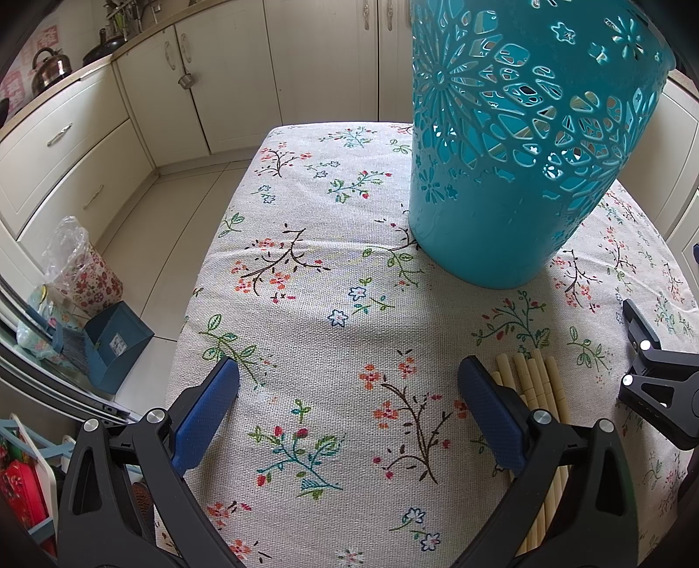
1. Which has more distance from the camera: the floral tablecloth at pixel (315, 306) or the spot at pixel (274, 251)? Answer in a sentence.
When the spot at pixel (274, 251) and the floral tablecloth at pixel (315, 306) are compared by camera distance, the farther is the spot at pixel (274, 251).
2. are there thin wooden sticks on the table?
yes, near the right gripper finger
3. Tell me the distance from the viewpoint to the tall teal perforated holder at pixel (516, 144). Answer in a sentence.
Along the camera's viewing axis, the tall teal perforated holder at pixel (516, 144) is 7.2 cm out.
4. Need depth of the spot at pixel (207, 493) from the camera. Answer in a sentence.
The spot at pixel (207, 493) appears at a camera distance of 8.6 cm.
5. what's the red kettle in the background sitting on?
the kettle's silver, it's on the counter
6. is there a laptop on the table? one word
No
